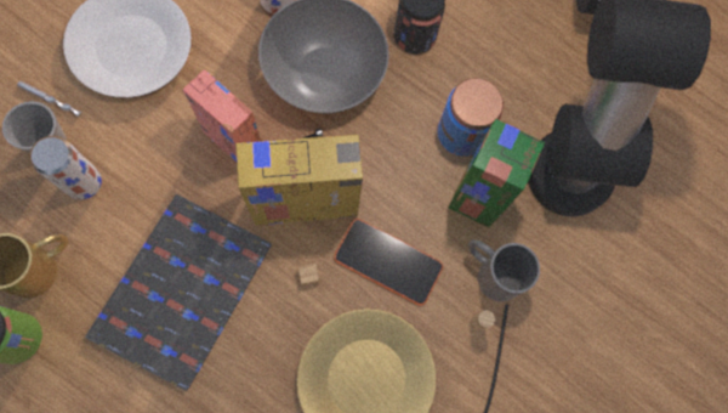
Need depth of the jar at (419,16) from the camera.
It's roughly 106.8 cm from the lens.
Distance of the box at (496,174) from the lens?
91.1 cm from the camera.
Depth to point (489,184), please.
I'd estimate 94.6 cm.
What's the depth to point (159,142)?
The camera is 113.2 cm from point (159,142).
Compute the depth of point (5,266) in camera coordinates.
107.3 cm from the camera.
For this image, determine the depth of point (290,12).
113.6 cm, roughly.
Camera-to-point (219,273) range?
Its depth is about 107.5 cm.
i need the depth for point (316,49)
About 117.7 cm from the camera.
